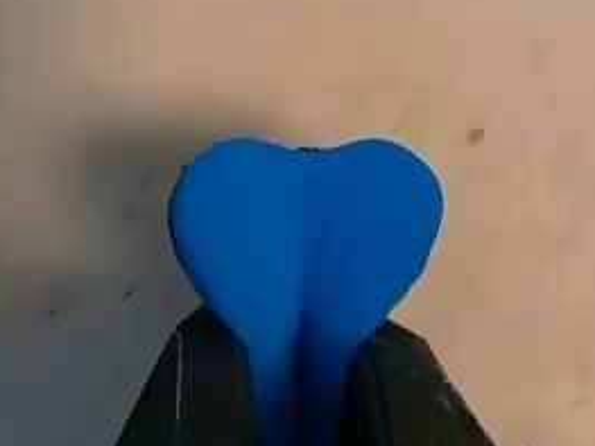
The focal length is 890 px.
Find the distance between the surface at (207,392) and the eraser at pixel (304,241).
0.8 inches
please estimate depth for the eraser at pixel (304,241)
4.1 inches
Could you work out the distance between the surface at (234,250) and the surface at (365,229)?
0.6 inches
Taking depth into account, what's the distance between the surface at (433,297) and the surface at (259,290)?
1.5 inches
